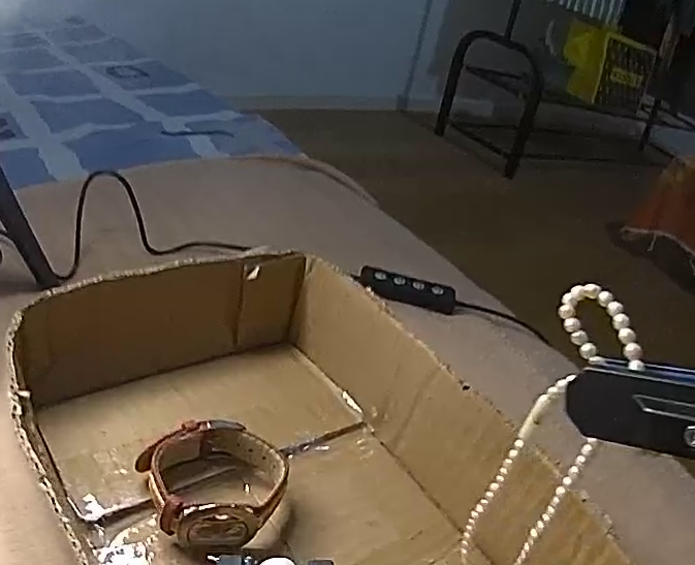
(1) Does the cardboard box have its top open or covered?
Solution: Open at the top
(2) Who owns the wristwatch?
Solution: The photo can't show who owns the wristwatch.
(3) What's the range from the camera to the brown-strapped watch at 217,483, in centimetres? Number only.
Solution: 26.8
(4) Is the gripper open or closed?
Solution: The gripper looks closed on the string of beads.
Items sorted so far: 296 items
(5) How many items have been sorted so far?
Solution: 296 items
